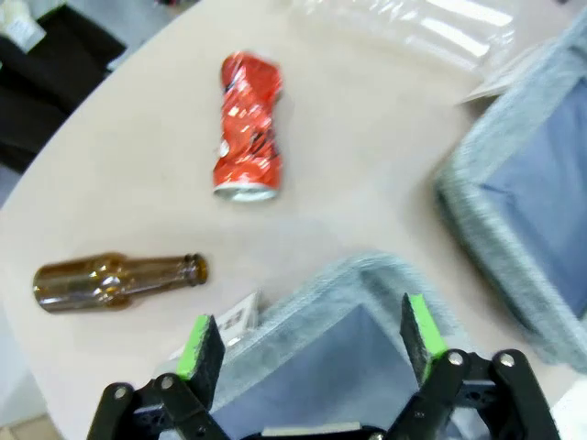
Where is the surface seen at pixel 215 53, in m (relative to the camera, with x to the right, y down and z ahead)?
(-0.081, -0.181, 0.311)

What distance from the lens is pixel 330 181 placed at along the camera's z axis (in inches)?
11.01

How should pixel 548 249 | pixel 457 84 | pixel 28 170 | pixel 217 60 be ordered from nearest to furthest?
pixel 548 249 → pixel 457 84 → pixel 217 60 → pixel 28 170

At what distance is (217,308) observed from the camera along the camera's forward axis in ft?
0.930

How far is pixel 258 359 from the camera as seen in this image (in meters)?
0.266

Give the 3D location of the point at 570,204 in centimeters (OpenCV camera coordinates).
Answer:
(26.2, -2.0, 23.5)

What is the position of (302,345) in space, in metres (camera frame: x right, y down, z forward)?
(0.008, 0.099, 0.263)

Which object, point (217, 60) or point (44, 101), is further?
point (44, 101)

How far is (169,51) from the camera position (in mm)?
322

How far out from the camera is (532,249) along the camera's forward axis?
0.237 metres

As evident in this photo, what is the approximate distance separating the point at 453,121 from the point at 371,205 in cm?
11.2

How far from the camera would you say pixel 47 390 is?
0.997 feet

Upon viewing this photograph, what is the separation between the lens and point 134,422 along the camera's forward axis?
8.3 centimetres

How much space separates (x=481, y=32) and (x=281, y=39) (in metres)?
0.216

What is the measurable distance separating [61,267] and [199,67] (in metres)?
0.245

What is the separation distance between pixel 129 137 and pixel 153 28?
1356 mm

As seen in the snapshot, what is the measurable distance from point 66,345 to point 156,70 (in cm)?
33.2

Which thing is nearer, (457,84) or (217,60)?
(457,84)

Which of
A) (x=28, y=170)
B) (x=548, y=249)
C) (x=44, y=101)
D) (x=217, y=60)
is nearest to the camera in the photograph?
(x=548, y=249)

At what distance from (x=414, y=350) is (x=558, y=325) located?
13.6cm

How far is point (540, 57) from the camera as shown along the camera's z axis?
0.185 metres

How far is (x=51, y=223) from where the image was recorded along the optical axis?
1.066 ft
